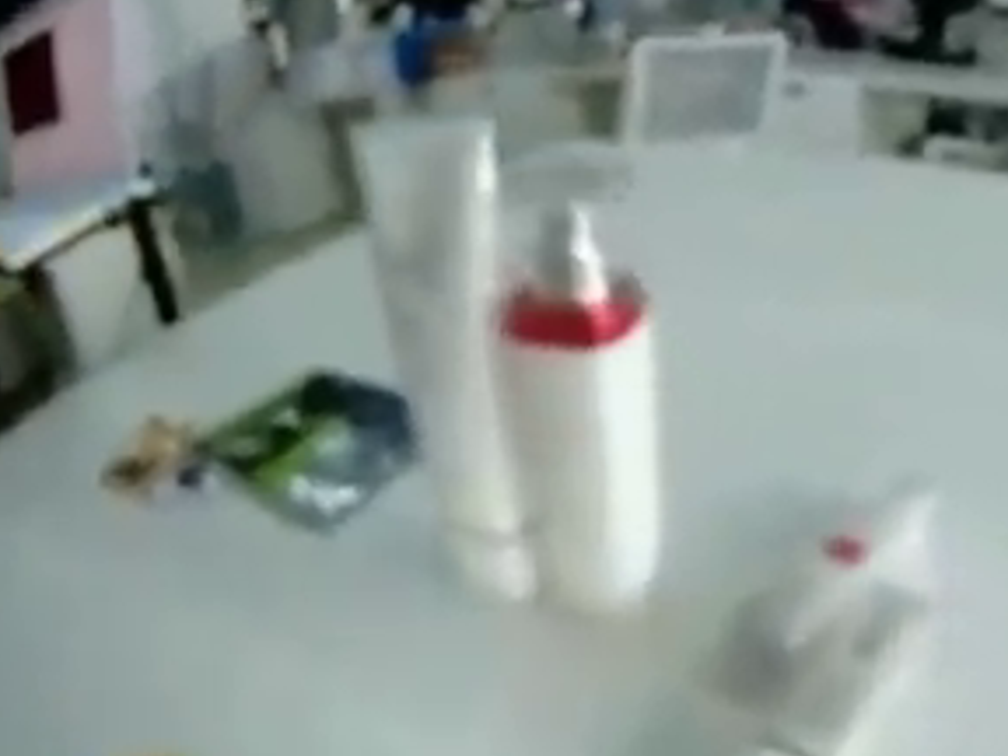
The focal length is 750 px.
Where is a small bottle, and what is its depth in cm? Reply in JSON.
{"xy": [579, 320], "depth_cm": 21.8}
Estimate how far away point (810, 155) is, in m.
0.954
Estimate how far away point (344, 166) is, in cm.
309.6
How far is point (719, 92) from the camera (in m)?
1.717
